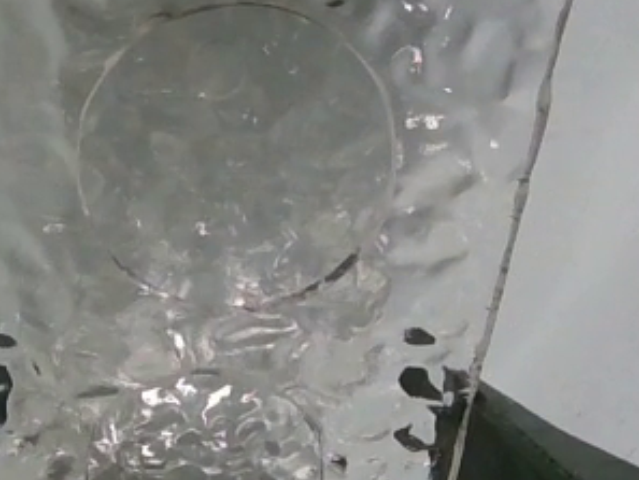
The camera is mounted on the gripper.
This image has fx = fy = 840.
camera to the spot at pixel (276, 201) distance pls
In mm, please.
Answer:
107mm
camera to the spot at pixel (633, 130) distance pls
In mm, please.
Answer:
192mm
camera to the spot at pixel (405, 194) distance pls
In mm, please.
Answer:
109mm
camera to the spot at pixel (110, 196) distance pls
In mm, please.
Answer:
104mm
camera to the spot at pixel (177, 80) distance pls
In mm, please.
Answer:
101mm
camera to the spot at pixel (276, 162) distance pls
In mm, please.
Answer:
106mm
